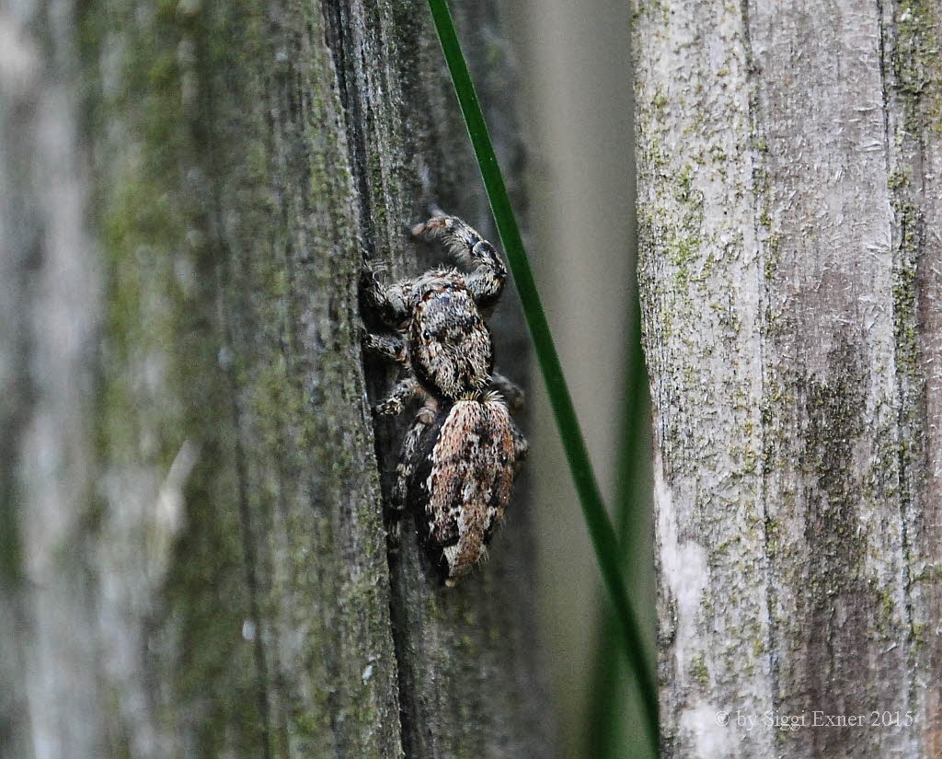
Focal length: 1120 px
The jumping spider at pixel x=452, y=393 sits 4.0 cm from the camera.
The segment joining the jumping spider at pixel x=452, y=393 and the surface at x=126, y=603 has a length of 1.4 cm.
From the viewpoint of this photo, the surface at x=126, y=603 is 3.1 cm away.
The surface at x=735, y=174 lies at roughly 3.5 cm from the camera.
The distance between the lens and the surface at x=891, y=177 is 3.5 cm.
